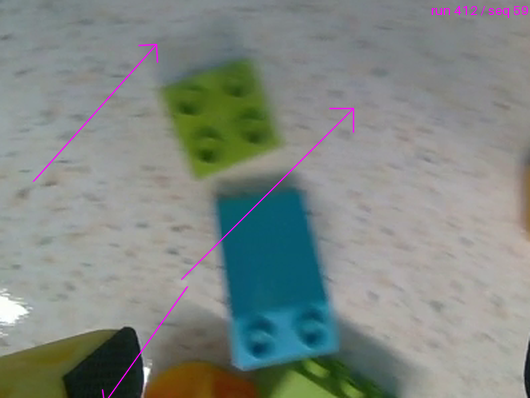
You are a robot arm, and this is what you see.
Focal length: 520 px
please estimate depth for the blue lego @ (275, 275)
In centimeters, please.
about 16.4cm
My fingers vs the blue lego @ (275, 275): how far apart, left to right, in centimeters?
left 1.9cm
